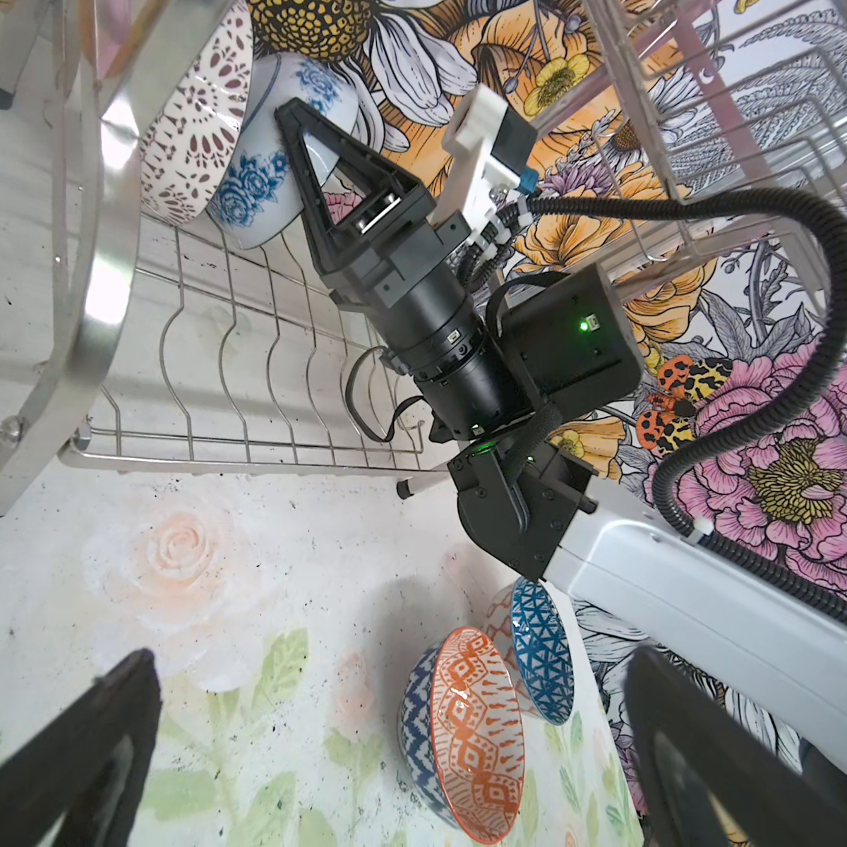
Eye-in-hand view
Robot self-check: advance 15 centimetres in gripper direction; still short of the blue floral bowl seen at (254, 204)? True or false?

True.

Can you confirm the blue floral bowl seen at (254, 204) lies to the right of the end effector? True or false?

False.

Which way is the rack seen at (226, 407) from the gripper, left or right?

For the rack seen at (226, 407), it's left.

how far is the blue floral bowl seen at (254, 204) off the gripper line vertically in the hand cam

That's 6.4 centimetres up, gripper frame.

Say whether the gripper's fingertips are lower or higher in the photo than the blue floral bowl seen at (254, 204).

The gripper's fingertips are lower in the photo.

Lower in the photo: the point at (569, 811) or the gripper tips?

The point at (569, 811) is lower in the photo.

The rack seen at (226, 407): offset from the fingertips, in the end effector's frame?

You'd move 11.1 centimetres left, 5.7 centimetres down and 23.0 centimetres forward.

